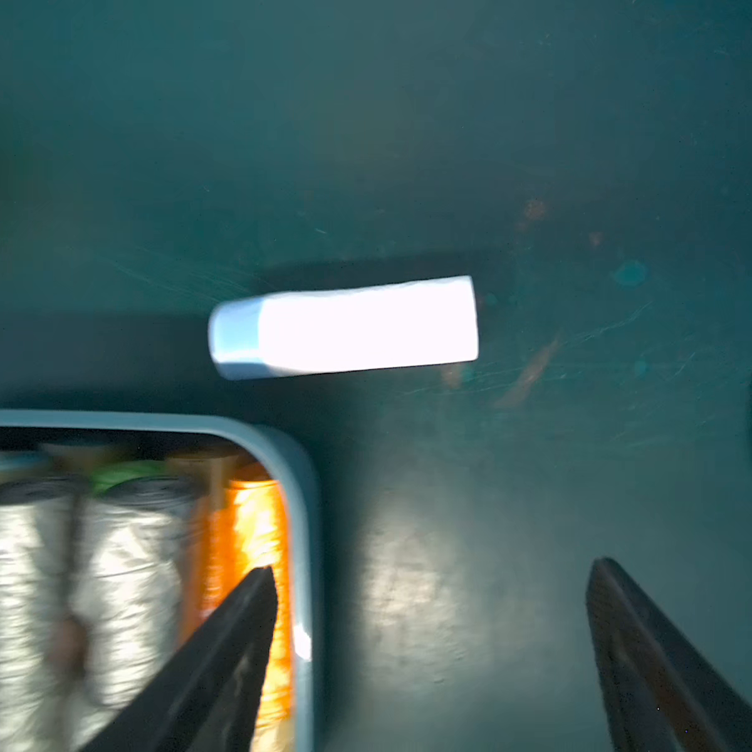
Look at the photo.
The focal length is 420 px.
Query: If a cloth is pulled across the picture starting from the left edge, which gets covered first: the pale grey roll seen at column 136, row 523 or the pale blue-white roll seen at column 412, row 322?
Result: the pale grey roll
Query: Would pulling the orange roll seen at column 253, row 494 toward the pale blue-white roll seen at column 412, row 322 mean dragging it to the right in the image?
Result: yes
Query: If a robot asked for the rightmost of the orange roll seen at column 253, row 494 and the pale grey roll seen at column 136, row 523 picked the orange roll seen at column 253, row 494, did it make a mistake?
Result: no
